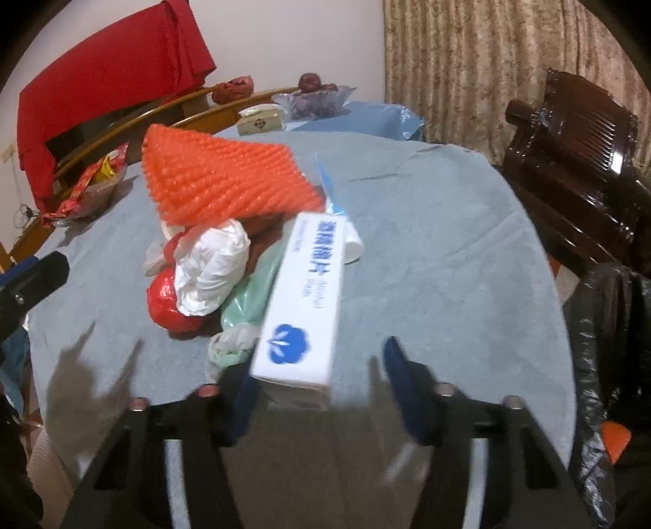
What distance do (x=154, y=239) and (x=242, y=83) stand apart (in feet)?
4.376

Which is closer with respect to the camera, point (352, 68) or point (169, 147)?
point (169, 147)

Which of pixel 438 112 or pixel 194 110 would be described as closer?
pixel 194 110

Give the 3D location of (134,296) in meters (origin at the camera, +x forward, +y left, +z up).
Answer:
(0.206, 0.201, -0.019)

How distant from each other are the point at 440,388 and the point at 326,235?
9.4 cm

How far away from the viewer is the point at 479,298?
0.158 meters

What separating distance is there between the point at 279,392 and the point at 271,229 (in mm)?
113

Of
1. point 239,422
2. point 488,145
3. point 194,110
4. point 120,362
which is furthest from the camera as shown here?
point 488,145

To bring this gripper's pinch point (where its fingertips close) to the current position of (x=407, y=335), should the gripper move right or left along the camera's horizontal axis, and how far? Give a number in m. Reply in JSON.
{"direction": "right", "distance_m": 0.051}

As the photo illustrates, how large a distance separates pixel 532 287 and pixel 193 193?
227mm

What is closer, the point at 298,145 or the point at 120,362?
the point at 120,362

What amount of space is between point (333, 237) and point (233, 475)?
0.147m

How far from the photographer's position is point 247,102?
1074 millimetres

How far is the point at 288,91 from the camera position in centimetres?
116.0

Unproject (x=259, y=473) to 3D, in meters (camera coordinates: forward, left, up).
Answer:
(0.102, 0.036, -0.106)

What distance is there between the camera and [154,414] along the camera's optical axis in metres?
0.057

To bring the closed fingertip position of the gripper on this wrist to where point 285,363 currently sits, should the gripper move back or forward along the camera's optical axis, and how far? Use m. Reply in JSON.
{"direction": "back", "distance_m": 0.040}

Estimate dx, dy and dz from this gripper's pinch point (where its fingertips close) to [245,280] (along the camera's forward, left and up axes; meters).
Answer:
(0.022, 0.051, 0.035)

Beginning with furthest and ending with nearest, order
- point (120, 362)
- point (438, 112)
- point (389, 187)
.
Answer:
point (438, 112) > point (389, 187) > point (120, 362)

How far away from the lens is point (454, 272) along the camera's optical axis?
181 millimetres

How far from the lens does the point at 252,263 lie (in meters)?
0.158

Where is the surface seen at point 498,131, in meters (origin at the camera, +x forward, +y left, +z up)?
(1.350, -1.346, 1.142)

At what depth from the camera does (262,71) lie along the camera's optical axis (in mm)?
1288

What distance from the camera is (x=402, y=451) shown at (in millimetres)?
103

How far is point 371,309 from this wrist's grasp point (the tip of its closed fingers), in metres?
0.052

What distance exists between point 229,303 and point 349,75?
93.19 inches

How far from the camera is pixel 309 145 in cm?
42.2
